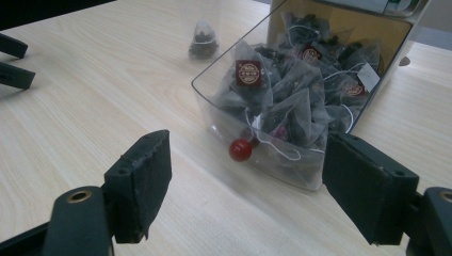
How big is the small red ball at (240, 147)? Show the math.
Real size ≈ 1.7 cm
Endpoints: (240, 139), (240, 161)
Apparent size = 161 − 139 = 22 px
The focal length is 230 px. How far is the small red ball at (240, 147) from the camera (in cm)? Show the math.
Distance from the camera = focal length × real size / apparent size = 230 × 1.7 / 22 = 17.8 cm
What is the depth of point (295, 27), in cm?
22.6
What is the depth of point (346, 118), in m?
0.181
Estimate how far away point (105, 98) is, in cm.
27.4
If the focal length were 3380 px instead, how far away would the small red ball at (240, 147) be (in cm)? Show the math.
Distance from the camera = focal length × real size / apparent size = 3380 × 1.7 / 22 = 261.2 cm
